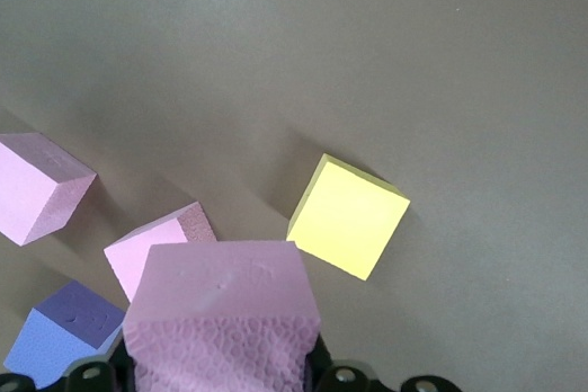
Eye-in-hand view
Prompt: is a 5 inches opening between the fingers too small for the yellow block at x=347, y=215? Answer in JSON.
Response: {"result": false}

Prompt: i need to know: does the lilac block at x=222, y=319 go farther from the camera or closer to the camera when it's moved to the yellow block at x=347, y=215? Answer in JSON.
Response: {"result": "farther"}

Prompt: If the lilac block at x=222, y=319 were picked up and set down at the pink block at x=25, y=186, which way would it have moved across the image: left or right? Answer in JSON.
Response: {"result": "left"}

